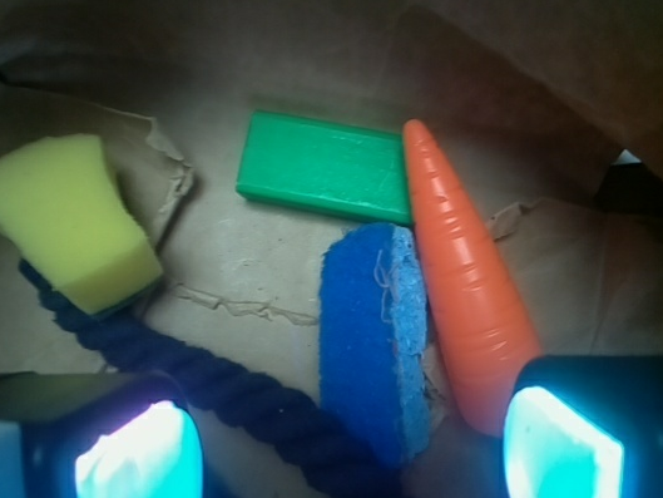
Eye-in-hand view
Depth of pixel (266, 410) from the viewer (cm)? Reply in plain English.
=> In this image, the depth of pixel (266, 410) is roughly 11.4 cm.
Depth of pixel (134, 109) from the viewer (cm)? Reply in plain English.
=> From the lens, pixel (134, 109) is about 15.4 cm away.
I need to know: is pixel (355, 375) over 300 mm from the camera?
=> No.
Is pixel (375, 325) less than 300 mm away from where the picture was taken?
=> Yes.
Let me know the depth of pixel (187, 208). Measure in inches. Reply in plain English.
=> The camera is separated from pixel (187, 208) by 5.9 in.
